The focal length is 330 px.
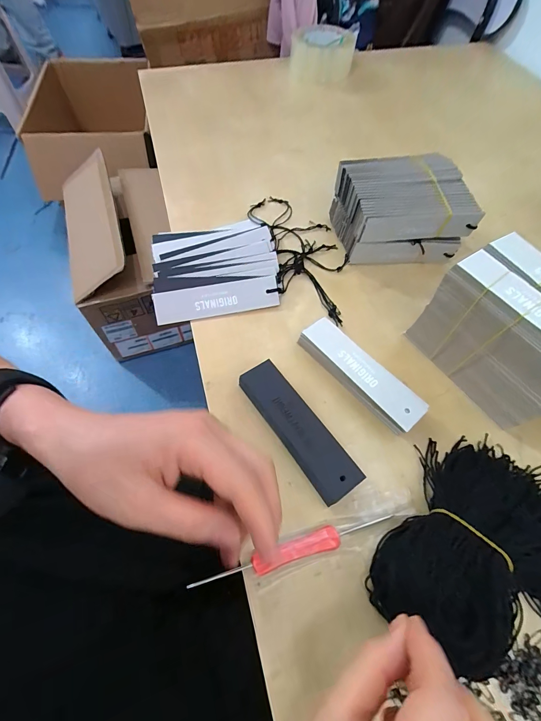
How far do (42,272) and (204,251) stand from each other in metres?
1.684

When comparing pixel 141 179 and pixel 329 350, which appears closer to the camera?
pixel 329 350

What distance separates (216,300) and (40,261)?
5.645ft

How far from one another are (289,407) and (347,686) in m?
0.168

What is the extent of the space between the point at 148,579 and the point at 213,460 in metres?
0.278

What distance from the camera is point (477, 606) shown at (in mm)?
196

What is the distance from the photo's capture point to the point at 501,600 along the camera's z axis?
204mm

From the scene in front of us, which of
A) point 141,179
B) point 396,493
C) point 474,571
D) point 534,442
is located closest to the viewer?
point 474,571

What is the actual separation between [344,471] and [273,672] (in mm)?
133

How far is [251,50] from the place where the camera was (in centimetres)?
70.1

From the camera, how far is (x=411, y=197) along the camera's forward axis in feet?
1.131

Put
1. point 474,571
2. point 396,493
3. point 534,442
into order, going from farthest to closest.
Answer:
point 534,442, point 396,493, point 474,571

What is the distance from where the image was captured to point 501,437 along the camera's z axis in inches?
11.71

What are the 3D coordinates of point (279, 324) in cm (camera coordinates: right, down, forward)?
(0.9, -3.8, 34.4)

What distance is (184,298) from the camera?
0.338m

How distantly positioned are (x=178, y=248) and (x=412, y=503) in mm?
341

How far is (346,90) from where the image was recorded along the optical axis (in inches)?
22.98

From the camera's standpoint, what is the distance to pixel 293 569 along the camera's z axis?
0.235 meters

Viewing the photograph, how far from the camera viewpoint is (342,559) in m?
0.242

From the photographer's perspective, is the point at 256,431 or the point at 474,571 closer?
the point at 474,571

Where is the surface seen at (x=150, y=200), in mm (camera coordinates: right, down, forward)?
(-444, -590, 1214)

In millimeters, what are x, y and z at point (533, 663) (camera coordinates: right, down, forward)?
(175, 202, 219)

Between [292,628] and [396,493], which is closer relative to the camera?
[292,628]
